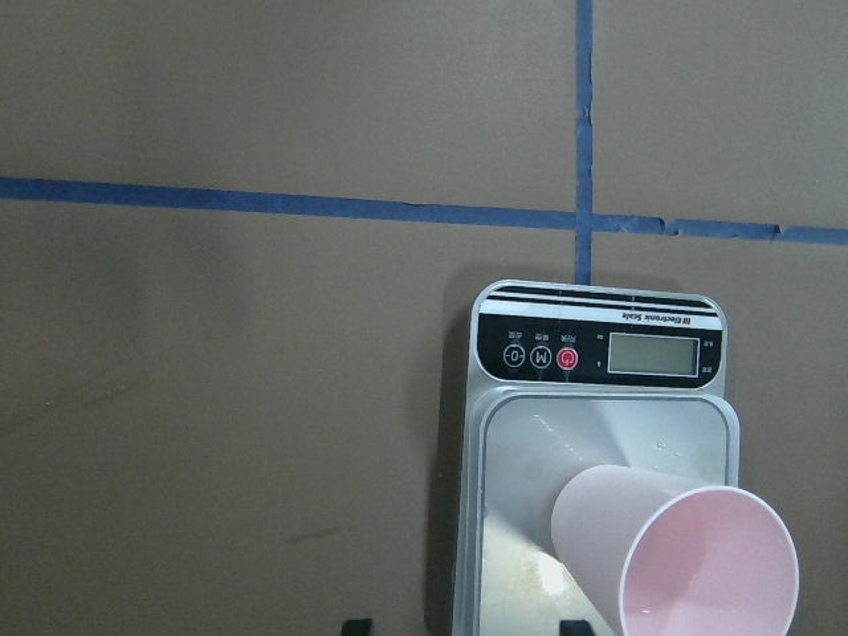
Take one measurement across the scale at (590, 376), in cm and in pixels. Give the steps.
True size ≈ 14.8 cm
Edge pixels: (463, 456), (737, 473)
Size in the image = √((737 - 463)² + (473 - 456)²) = 275 px
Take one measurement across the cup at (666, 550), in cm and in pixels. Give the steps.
True size ≈ 9.7 cm
Edge pixels: (555, 550), (794, 550)
Size in the image = 794 - 555 = 239 px
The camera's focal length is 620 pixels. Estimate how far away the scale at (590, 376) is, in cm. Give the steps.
Depth = focal length × true size / size in the image = 620 × 14.8 / 275 = 33.4 cm
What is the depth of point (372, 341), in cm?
31.9
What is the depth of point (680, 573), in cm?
28.5
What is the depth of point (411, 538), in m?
0.33
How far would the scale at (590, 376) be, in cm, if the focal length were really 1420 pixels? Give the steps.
Depth = focal length × true size / size in the image = 1420 × 14.8 / 275 = 76.4 cm
